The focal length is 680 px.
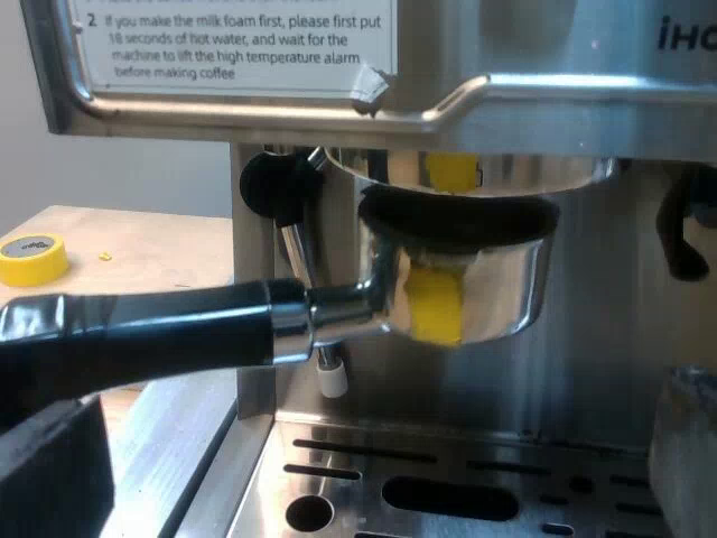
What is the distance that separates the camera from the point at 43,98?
6.10 inches

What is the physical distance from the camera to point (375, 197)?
8.38 inches

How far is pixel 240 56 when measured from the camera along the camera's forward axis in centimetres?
14.6

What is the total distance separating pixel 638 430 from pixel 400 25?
0.773 ft

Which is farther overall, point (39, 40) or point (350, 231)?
point (350, 231)

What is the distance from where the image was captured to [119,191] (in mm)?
747

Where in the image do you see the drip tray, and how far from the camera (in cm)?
(448, 493), 29.3 cm

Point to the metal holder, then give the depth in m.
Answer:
(459, 286), 0.194 m

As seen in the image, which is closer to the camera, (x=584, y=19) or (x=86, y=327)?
(x=584, y=19)

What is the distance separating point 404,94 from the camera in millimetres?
147

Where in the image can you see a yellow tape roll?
[28, 258]

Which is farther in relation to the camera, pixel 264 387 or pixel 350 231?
pixel 264 387

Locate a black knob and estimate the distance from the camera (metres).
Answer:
(269, 185), 0.274 metres

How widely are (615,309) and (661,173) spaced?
0.060 metres

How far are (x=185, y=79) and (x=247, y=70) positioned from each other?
14 mm

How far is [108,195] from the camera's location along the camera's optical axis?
2.465 ft

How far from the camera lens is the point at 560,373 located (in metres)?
0.304

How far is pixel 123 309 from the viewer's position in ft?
0.666

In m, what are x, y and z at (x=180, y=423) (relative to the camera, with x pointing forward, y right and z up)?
(0.334, -0.091, -0.069)

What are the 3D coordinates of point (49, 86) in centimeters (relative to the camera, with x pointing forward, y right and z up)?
(15.3, -7.0, 4.3)

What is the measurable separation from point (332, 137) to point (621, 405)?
8.39 inches
